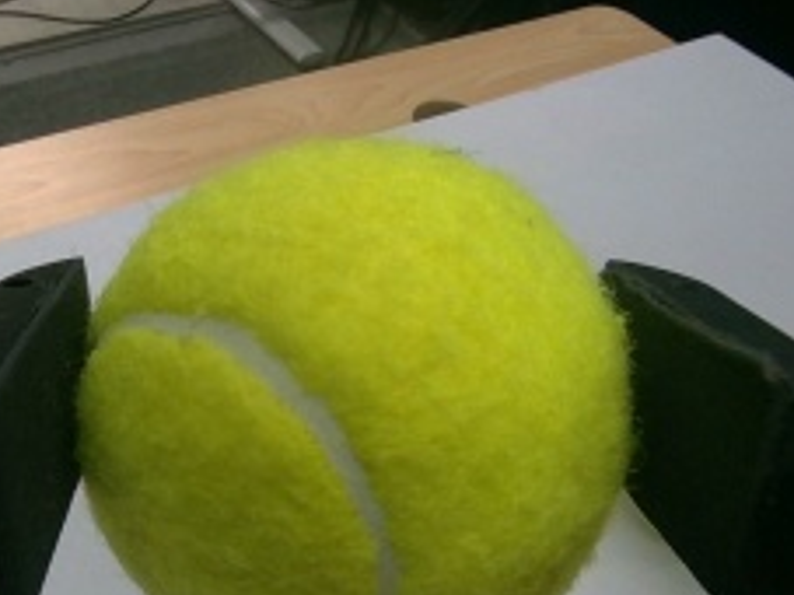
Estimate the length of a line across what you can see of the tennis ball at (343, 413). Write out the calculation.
Actual size ≈ 6.7 cm
Endpoints: (82, 413), (627, 413)
Size in the image = 627 - 82 = 545 px
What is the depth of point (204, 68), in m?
1.802
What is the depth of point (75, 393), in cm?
9.9
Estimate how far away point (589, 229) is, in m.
0.408
